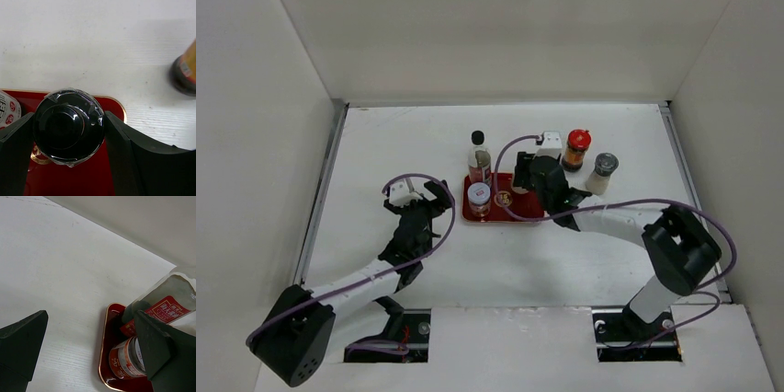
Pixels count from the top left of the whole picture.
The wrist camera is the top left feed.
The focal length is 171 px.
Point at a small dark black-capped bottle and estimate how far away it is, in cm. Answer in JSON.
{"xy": [68, 129], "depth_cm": 12.2}
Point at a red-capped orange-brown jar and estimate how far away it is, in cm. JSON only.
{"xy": [195, 66], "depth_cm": 19.8}
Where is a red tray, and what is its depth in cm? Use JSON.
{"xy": [111, 105], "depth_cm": 25.7}
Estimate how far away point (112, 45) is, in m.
0.30
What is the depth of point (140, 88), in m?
0.27
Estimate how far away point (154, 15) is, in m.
0.31
